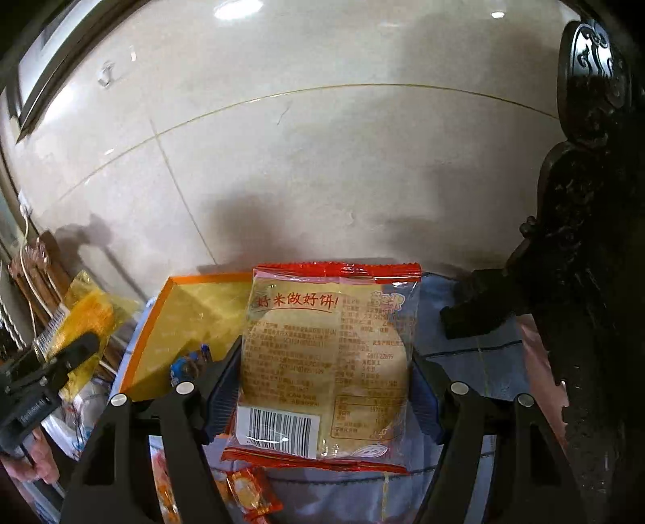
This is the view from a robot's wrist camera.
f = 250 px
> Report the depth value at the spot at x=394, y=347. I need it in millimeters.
85 mm
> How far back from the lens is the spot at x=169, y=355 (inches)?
12.6 in
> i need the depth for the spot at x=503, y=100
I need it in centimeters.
16.8 cm
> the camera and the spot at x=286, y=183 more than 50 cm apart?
no
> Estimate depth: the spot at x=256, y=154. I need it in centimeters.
26.2 cm
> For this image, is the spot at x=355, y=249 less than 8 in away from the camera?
no
